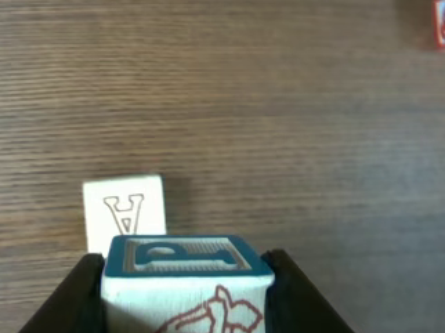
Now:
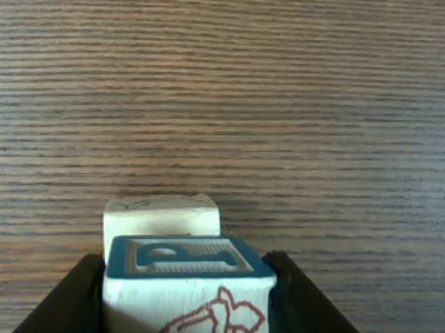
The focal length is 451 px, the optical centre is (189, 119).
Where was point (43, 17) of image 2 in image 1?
[31, 53]
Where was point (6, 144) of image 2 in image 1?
[8, 145]
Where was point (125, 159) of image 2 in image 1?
[95, 152]
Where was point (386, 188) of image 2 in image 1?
[282, 162]
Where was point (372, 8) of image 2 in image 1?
[264, 38]
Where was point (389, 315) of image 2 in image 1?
[290, 253]
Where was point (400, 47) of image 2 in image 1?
[285, 64]
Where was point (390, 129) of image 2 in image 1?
[282, 121]
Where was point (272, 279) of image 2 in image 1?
on the gripper
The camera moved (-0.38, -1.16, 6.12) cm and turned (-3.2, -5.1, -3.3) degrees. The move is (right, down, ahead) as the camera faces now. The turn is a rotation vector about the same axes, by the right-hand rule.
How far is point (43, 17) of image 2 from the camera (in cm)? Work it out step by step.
In image 1: (31, 53)
Lens distortion: small
With the camera's turn undone = (31, 53) rotated by (3.2, 5.1, 3.3) degrees = (78, 21)
Disparity in x = 78 - 43 = 35 px
Pixels from centre = 78 - 189 = -111 px
Depth = (focal length * move right - pixels from centre * move ahead) / disparity = (451 * (-0.38) - (-111) * 6.12) / 35 = (-171.38 - (-679.32)) / 35 = 507.94 / 35 = 14.5 cm
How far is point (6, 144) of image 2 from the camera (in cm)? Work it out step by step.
In image 1: (8, 145)
Lens distortion: small
With the camera's turn undone = (8, 145) rotated by (3.2, 5.1, 3.3) degrees = (53, 110)
Disparity in x = 53 - 6 = 47 px
Pixels from centre = 53 - 189 = -136 px
Depth = (focal length * move right - pixels from centre * move ahead) / disparity = (451 * (-0.38) - (-136) * 6.12) / 47 = (-171.38 - (-832.32)) / 47 = 660.94 / 47 = 14.1 cm
